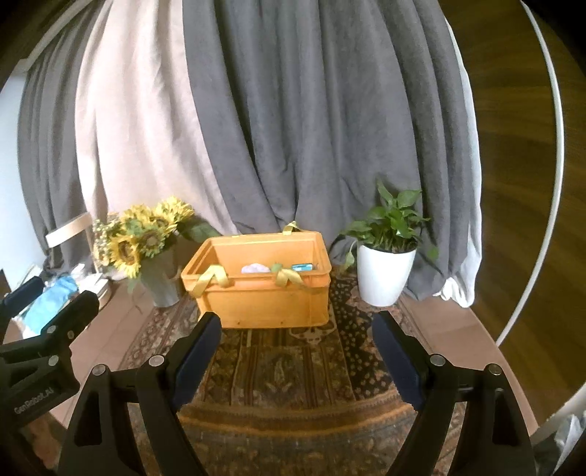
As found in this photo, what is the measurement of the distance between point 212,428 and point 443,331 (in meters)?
0.502

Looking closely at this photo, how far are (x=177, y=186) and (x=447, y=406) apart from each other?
649mm

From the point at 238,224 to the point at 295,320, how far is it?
35.9 centimetres

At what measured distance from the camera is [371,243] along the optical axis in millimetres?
464

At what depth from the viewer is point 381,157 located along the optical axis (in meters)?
0.456

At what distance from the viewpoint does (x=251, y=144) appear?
1.669 ft

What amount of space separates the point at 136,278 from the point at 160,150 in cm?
34.1

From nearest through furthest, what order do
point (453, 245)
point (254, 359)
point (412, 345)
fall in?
point (412, 345) < point (254, 359) < point (453, 245)

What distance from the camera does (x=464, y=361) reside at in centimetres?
32.7

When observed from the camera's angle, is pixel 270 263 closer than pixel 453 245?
No

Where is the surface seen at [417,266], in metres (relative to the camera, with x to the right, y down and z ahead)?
(0.315, 0.038, 0.527)

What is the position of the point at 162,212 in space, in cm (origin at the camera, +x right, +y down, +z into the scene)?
(-31.9, -9.3, 46.6)

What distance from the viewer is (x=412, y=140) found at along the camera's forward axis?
407mm

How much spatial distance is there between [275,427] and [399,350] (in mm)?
309

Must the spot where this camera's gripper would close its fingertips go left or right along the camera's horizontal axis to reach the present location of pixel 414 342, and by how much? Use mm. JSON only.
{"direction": "right", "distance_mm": 47}

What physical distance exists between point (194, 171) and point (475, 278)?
793 millimetres

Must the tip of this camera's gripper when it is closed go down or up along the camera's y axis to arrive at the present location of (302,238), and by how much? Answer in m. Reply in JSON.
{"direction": "up", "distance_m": 0.068}

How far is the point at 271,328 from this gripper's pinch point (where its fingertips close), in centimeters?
36.6

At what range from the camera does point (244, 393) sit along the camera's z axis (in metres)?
0.326

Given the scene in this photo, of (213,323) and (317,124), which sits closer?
(213,323)

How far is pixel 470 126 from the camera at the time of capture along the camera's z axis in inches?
13.94

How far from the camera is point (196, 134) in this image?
534mm

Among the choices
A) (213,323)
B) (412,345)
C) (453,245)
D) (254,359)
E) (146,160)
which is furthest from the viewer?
(146,160)

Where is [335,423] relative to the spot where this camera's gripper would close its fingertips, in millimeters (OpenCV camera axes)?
(59, 229, 141)

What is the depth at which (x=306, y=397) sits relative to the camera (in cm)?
32.0

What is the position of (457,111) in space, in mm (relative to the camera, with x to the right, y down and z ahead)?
(339, -295, 313)

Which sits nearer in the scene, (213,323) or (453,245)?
(213,323)
